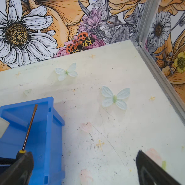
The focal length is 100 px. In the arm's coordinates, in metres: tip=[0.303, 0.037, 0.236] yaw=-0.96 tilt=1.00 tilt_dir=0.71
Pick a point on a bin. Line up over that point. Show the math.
Bin: at (48, 133)
Going straight down, the gripper lands at: (96, 159)
Error right in the picture ≈ -0.099 m
Error up in the picture ≈ 0.049 m
Picture right, in the arm's axes = (cos(yaw), sin(yaw)) = (cos(-0.96), sin(-0.96)) = (0.574, -0.819)
Picture up, in the arm's axes = (-sin(yaw), cos(yaw)) = (0.819, 0.574)
Move = error right × picture right + error up × picture up = -0.099 × (0.574, -0.819) + 0.049 × (0.819, 0.574) = (-0.017, 0.109) m
Goal = tip + move = (0.303, 0.037) + (-0.017, 0.109) = (0.286, 0.146) m
Distance to move = √((-0.017)² + 0.109²) = 0.110 m
Lined up to begin with (within 0.02 m)? 0.110 ≥ 0.02, so no
